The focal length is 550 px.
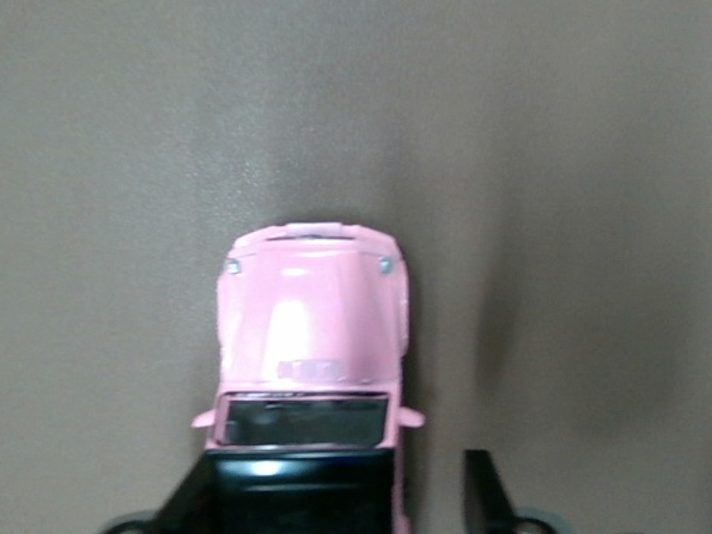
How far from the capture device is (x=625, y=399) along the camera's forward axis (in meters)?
0.165

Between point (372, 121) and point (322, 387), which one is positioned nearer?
point (322, 387)

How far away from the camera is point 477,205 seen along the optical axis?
0.534ft

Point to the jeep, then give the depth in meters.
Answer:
[311,387], 0.138 meters

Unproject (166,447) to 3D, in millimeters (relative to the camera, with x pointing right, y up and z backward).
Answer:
(-58, -56, -171)

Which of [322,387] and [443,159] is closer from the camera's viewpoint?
[322,387]

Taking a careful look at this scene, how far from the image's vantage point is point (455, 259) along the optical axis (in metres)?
0.164

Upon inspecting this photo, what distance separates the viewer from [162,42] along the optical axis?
163 mm

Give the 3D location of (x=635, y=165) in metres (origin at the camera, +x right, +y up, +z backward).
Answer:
(0.085, 0.031, -0.160)

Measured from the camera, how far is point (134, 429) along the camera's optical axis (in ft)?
0.560

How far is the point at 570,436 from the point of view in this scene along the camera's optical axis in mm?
167

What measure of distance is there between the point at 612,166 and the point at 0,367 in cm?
19.6

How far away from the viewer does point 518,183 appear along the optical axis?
162mm

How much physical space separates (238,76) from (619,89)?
11.4 centimetres

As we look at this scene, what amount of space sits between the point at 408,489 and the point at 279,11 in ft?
0.493

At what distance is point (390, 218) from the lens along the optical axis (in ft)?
0.538

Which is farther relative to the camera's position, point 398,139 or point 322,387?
point 398,139

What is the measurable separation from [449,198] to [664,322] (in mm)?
77
